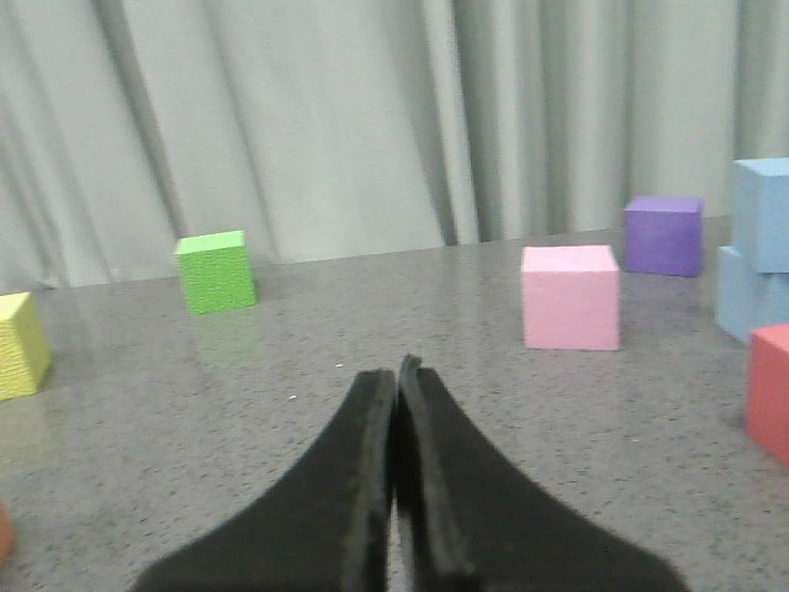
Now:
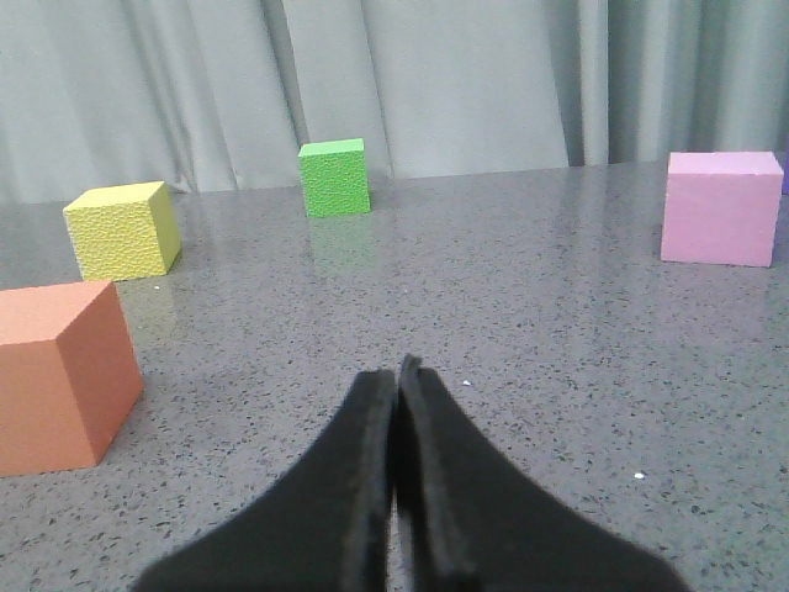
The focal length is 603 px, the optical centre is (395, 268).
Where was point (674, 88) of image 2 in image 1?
[530, 173]
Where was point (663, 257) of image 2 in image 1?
[528, 344]
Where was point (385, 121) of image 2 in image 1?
[266, 208]
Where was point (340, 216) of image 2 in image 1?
[224, 310]
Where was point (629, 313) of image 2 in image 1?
[500, 408]
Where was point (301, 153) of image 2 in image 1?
[180, 249]
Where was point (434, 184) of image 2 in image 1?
[318, 268]
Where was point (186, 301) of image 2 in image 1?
[58, 426]
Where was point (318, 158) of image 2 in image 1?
[198, 255]
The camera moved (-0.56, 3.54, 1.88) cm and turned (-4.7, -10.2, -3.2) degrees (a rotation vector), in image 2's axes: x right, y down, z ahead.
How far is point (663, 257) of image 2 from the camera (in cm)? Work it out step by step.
In image 1: (528, 344)
Lens distortion: small
Corrected for the turn = (528, 344) rotated by (4.7, 10.2, 3.2) degrees = (642, 308)
Parallax in y = 308 - 257 = 51 px
Pixels from centre = 308 - 268 = 40 px
Depth = (focal length * move down - pixels from centre * move ahead) / parallax = (603 * 3.54 - 40 * 1.88) / 51 = (2134.62 - 75.2) / 51 = 2059.42 / 51 = 40.4 cm
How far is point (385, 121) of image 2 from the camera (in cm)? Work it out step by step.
In image 1: (266, 208)
Lens distortion: small
Corrected for the turn = (266, 208) rotated by (4.7, 10.2, 3.2) degrees = (379, 155)
Parallax in y = 155 - 121 = 34 px
Pixels from centre = 155 - 268 = -113 px
Depth = (focal length * move down - pixels from centre * move ahead) / parallax = (603 * 3.54 - (-113) * 1.88) / 34 = (2134.62 - (-212.44)) / 34 = 2347.06 / 34 = 69.0 cm
